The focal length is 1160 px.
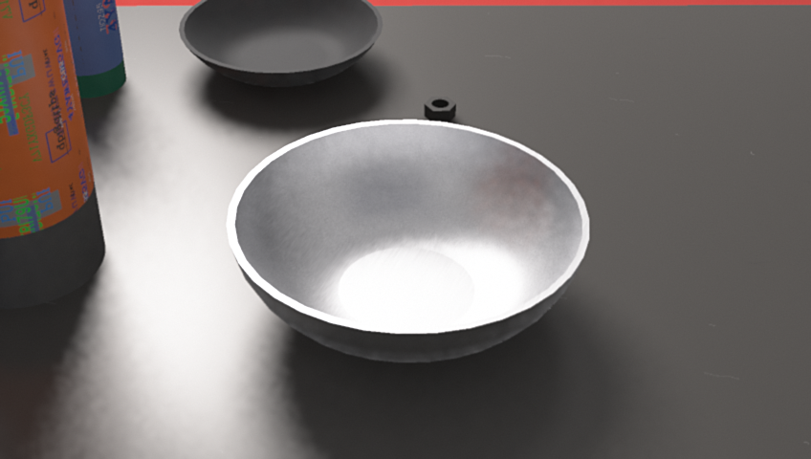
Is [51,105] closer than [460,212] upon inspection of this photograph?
Yes

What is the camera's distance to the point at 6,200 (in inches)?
19.55

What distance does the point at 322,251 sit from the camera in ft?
1.825

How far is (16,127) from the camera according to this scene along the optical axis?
1.576 feet

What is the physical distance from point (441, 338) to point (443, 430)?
0.144 ft

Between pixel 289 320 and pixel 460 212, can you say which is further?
pixel 460 212

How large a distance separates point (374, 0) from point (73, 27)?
2348 mm

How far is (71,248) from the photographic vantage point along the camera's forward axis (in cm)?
52.9

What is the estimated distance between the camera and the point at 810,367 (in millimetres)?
506

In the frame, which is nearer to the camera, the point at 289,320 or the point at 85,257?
the point at 289,320

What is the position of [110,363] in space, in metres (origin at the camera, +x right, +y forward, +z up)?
(-0.128, 0.502, -0.058)

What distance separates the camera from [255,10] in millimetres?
750

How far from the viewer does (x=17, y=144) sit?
485 mm

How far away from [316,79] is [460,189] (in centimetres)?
14.5

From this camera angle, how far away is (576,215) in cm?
52.1

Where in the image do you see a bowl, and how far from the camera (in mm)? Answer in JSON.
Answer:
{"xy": [280, 38], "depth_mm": 740}

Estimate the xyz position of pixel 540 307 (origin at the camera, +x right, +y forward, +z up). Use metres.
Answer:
(0.055, 0.472, -0.032)

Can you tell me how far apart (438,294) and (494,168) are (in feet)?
0.243
